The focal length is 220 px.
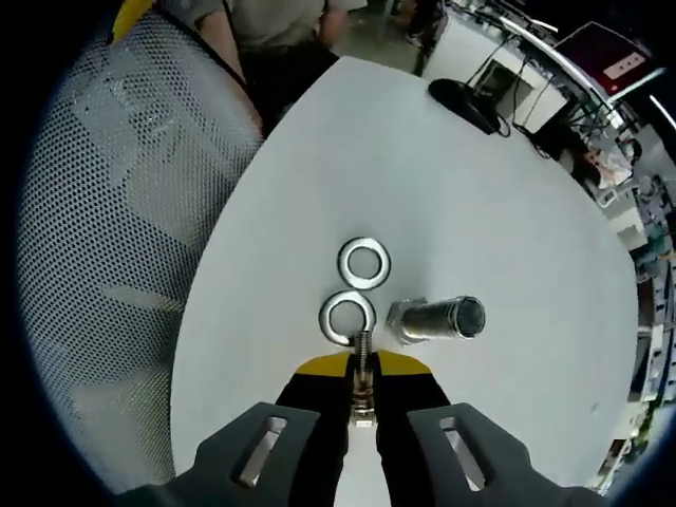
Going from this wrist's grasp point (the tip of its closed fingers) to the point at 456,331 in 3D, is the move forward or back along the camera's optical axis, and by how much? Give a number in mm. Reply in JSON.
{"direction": "back", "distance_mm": 48}

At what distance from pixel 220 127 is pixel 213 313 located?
0.14m

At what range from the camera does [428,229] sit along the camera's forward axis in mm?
169

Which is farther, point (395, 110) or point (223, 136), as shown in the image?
point (395, 110)

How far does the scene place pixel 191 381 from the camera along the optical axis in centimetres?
10.6

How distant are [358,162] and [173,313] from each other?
0.21m

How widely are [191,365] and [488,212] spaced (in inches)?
11.11

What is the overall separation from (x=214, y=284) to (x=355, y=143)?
0.16 metres

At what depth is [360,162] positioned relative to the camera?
179mm

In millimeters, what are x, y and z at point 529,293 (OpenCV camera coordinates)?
(175, 40, 169)

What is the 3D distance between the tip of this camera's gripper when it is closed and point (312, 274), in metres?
0.06

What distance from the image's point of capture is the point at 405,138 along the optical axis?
0.20m

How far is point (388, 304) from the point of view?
0.15 meters

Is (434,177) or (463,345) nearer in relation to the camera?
(463,345)

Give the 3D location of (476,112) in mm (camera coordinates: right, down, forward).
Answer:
(158, -181, 213)

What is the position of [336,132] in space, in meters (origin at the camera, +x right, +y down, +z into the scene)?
(-0.016, -0.112, 0.186)

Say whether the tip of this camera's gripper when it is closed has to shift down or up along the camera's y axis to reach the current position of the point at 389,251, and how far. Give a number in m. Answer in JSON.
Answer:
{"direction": "up", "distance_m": 0.056}

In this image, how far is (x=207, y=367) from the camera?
0.370 ft

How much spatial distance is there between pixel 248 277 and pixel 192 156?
0.358ft

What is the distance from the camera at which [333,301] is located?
140mm

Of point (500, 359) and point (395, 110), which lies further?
point (395, 110)

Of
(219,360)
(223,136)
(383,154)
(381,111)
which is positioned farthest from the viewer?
(381,111)

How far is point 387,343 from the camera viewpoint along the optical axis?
13.8 centimetres

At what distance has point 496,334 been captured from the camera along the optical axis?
151 millimetres

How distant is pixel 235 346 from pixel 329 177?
0.14 metres

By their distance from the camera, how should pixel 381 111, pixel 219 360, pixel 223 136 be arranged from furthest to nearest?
1. pixel 381 111
2. pixel 223 136
3. pixel 219 360

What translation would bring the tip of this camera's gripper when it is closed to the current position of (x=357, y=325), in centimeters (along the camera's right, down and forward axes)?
(-0.9, -0.9, 1.1)
